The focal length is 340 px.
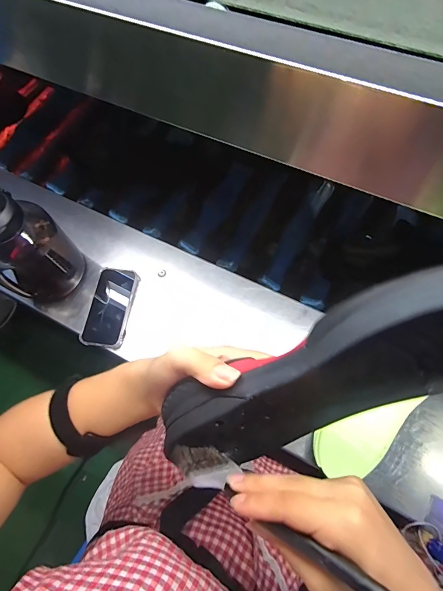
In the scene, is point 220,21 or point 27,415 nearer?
point 220,21

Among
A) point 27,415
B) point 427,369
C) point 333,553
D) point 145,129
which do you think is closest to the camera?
point 333,553

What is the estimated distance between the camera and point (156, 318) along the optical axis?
623mm

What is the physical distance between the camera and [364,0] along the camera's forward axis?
0.278 meters

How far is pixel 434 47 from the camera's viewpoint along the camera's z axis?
0.828 feet

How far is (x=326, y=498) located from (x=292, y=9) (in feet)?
1.215

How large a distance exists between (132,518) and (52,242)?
1.591ft

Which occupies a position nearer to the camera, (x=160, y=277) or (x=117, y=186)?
(x=160, y=277)

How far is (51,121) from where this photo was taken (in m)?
1.005

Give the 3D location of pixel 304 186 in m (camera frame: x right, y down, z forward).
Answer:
(0.182, -0.240, 0.740)

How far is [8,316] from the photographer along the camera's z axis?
1.322 metres

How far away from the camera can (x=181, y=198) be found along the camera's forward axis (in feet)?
2.587

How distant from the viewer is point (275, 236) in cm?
76.2

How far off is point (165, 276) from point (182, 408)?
1.437 ft

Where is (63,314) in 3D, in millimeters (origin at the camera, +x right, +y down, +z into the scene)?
(-302, 36, 642)

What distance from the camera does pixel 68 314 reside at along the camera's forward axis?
638mm

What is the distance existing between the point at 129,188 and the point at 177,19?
21.53 inches

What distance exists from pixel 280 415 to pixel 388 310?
0.422 feet

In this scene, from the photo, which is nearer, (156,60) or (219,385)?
(219,385)

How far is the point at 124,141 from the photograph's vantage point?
76.9cm

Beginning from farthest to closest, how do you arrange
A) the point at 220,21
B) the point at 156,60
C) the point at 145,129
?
the point at 145,129 → the point at 156,60 → the point at 220,21

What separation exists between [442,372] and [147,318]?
0.484 meters

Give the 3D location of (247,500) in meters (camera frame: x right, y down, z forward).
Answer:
(0.017, 0.137, 0.224)
